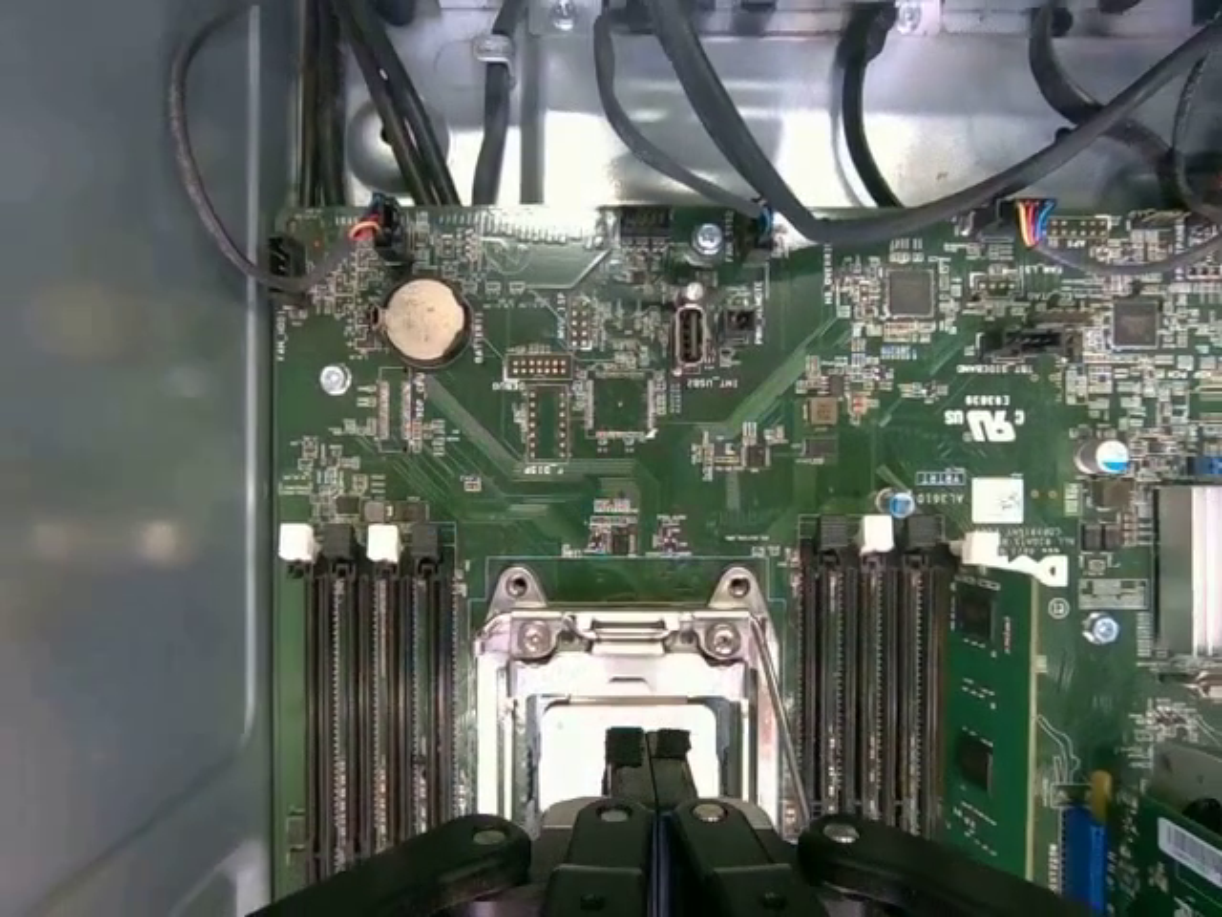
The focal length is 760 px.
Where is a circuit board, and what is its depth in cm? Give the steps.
Position in the image: (930, 434)
Opposite edges: (281, 546), (1159, 567)
Size in pixels = sqrt((1159 - 281)^2 + (567 - 546)^2) = 878 px
Actual size ≈ 21.8 cm
Distance = focal length * actual size / size in pixels = 760 * 21.8 / 878 = 18.9 cm
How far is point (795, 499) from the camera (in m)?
0.192
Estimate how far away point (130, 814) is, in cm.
14.0
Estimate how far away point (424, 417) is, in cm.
19.2
